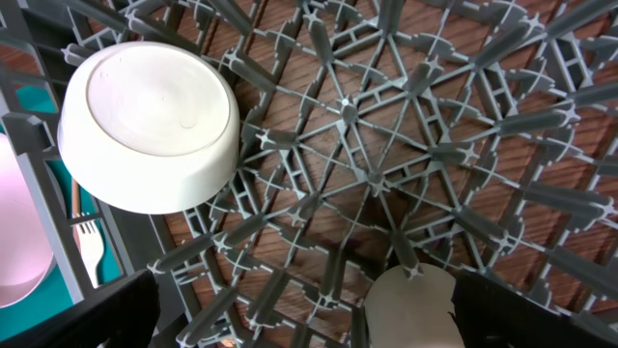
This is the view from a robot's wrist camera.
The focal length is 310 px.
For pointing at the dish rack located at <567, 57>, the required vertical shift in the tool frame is up.
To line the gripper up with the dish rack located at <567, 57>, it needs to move 0.191 m to the right.
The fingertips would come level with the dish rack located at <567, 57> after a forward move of 0.172 m.
